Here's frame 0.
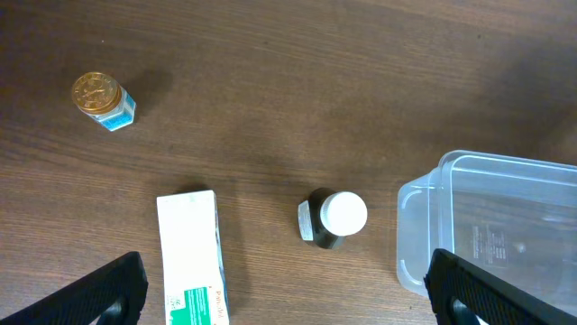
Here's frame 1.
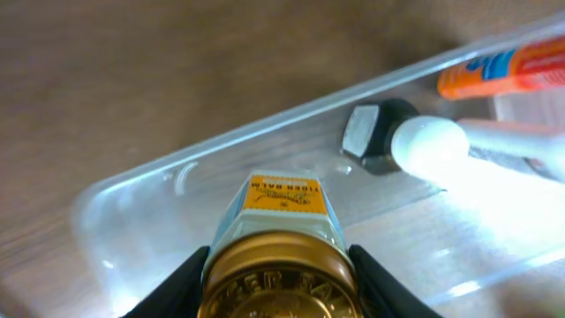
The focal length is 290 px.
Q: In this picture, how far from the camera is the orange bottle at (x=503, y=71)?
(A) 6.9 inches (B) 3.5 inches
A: A
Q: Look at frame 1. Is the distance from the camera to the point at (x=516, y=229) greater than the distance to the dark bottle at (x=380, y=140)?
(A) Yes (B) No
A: A
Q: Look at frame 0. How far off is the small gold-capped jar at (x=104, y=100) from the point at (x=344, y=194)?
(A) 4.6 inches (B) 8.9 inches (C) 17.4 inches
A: B
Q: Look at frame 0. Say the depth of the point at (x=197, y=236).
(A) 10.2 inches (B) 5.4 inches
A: A
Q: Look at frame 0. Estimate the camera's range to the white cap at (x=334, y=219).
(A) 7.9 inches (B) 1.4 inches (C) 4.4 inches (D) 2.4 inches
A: A
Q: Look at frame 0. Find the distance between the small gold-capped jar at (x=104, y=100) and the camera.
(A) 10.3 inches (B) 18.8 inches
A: A
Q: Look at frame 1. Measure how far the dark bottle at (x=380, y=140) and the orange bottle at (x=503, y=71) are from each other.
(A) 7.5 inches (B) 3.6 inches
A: B
